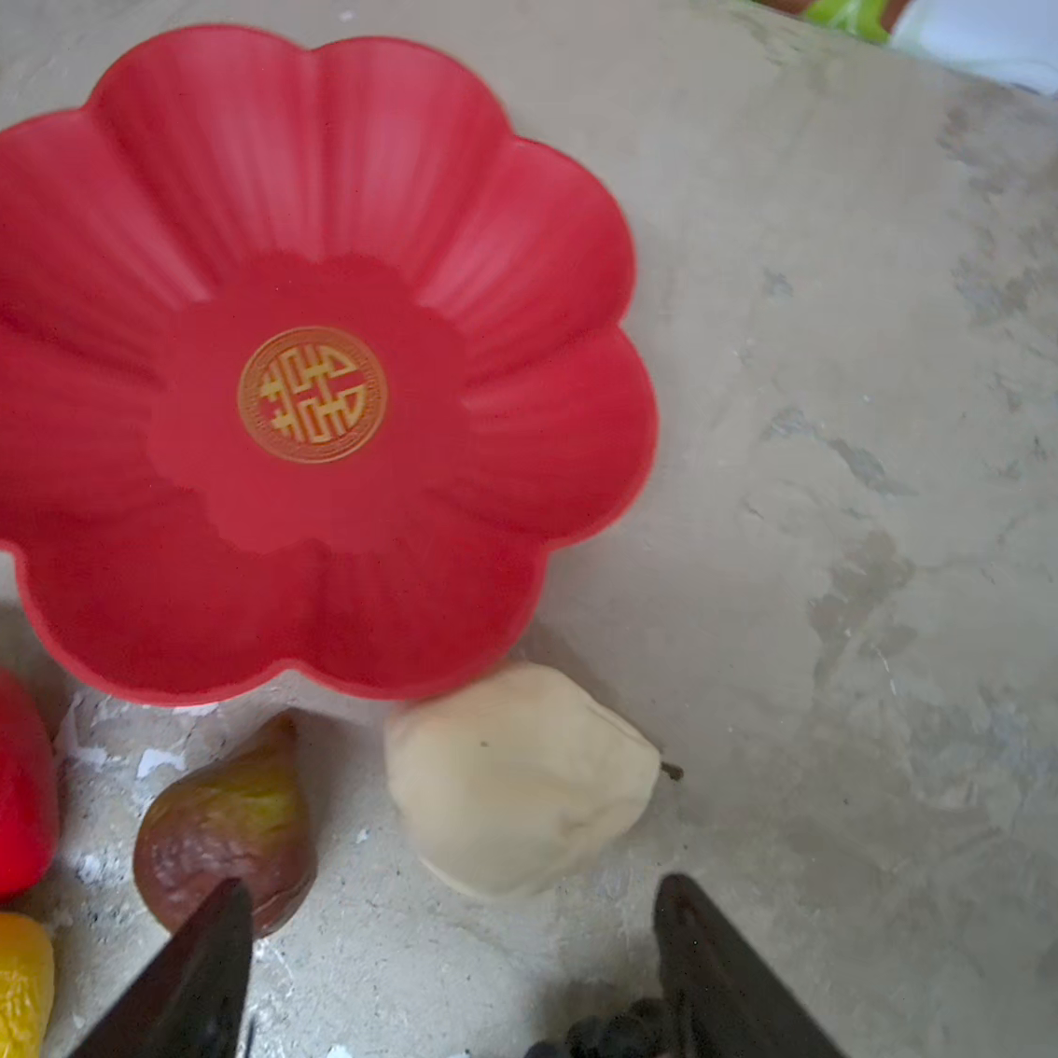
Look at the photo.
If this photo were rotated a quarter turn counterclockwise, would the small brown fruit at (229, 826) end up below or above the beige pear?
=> Below.
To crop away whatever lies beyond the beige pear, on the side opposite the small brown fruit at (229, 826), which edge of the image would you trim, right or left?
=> Right.
